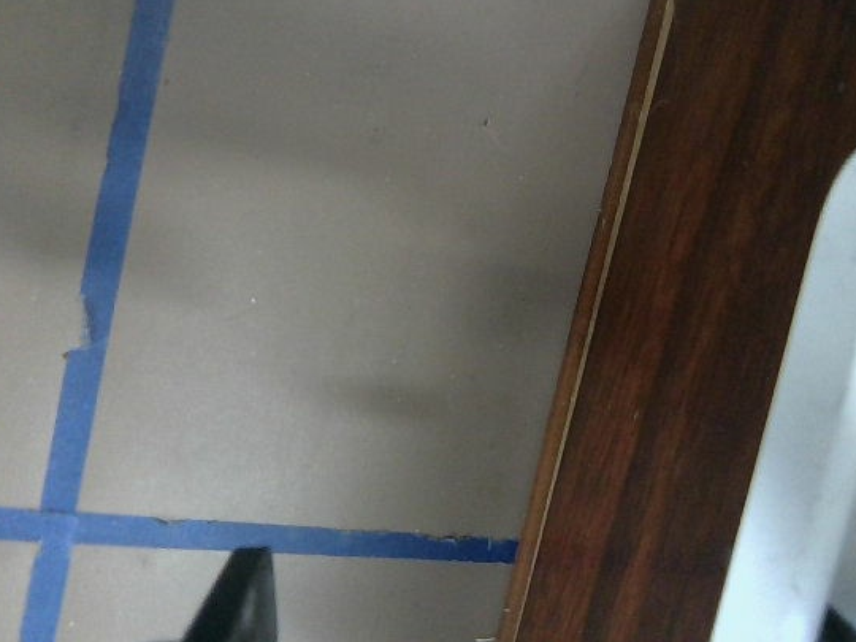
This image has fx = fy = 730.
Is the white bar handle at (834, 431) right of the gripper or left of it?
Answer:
Right, no doubt.
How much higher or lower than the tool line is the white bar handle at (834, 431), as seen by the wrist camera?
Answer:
That's 3.7 centimetres up, gripper frame.
